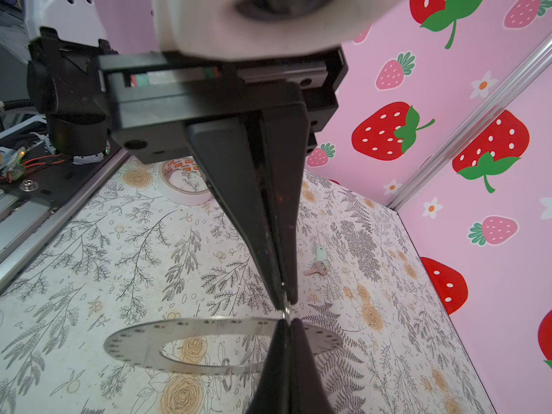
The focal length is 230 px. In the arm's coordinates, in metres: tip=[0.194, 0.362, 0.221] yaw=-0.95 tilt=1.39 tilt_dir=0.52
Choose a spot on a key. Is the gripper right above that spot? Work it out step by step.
Key: at (312, 270)
Spot straight below the gripper: below the image
Error right in the image ≈ 0.164 m
Error up in the image ≈ 0.210 m
Image right, in the arm's axes = (cos(yaw), sin(yaw)) = (cos(-0.95), sin(-0.95)) = (0.582, -0.813)
Image up, in the arm's axes = (-sin(yaw), cos(yaw)) = (0.813, 0.582)
Move = error right × image right + error up × image up = 0.164 × (0.582, -0.813) + 0.210 × (0.813, 0.582) = (0.266, -0.011) m
Target = tip + move = (0.194, 0.362) + (0.266, -0.011) = (0.460, 0.351) m
Length of the move = √(0.266² + (-0.011)²) = 0.266 m
Lined up (within 0.02 m)? 0.266 ≥ 0.02, so no
